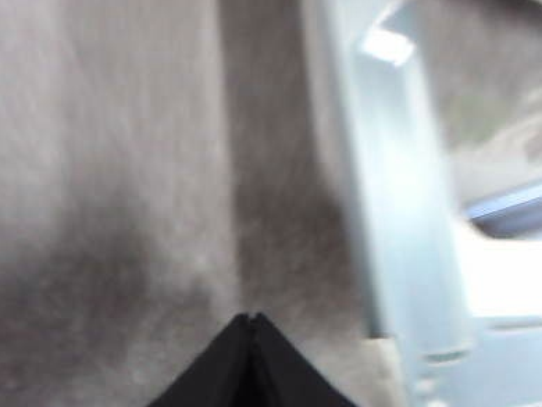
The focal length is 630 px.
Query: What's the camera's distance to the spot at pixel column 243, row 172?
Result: roughly 18.5 centimetres
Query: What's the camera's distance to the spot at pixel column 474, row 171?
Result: roughly 25.7 centimetres
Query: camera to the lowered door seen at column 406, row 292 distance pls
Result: roughly 13.1 centimetres
